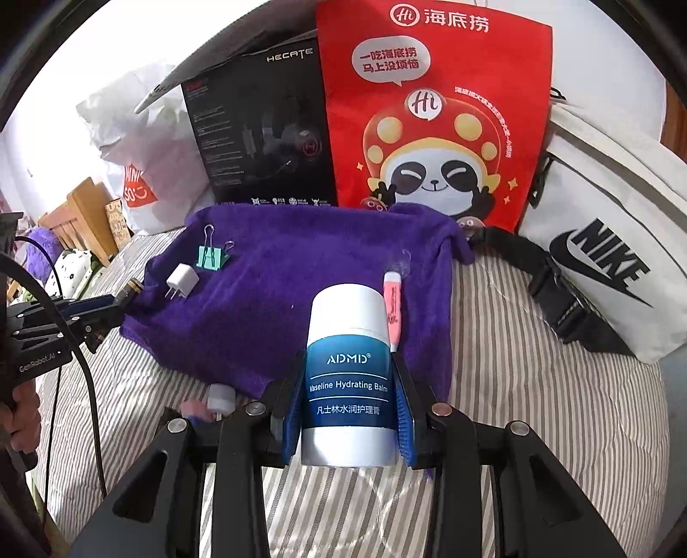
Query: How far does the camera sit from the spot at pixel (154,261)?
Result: Approximately 26.6 centimeters.
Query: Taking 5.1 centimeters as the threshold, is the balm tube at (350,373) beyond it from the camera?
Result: yes
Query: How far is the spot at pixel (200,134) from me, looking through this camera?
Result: 28.3 centimeters, roughly.
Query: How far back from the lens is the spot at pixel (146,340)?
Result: It's 19.8 centimeters away.
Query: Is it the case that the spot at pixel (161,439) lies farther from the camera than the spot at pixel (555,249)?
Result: no
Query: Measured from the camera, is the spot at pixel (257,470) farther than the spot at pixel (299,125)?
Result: no
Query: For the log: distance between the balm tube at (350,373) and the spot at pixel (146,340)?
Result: Roughly 22.6 centimeters in a straight line.
